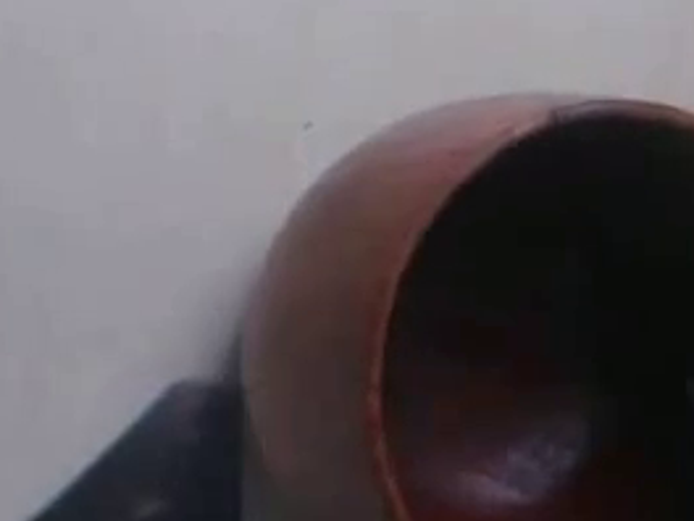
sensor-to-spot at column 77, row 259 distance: 21.4 cm.
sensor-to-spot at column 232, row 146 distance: 22.0 cm.
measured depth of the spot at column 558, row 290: 21.4 cm.
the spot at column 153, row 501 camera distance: 9.6 cm.
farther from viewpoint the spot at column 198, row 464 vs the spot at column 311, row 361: The spot at column 311, row 361.
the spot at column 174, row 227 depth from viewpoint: 21.8 cm.
